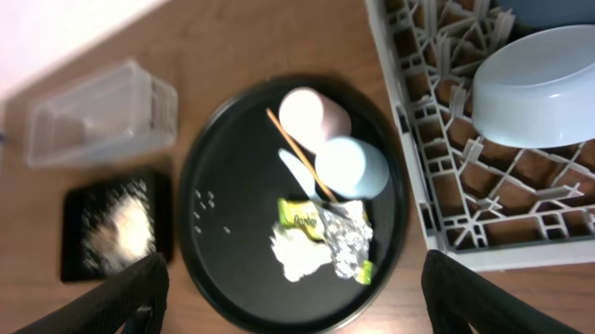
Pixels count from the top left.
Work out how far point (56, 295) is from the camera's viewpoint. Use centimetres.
The camera is 64.9 centimetres from point (56, 295).

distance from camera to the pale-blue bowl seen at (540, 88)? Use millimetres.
It's 232 millimetres away.

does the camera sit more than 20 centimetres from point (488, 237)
yes

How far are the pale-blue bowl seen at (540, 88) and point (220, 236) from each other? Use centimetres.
Roughly 42.9 centimetres.

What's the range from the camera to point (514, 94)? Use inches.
About 9.5 inches.

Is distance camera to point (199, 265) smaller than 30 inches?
yes

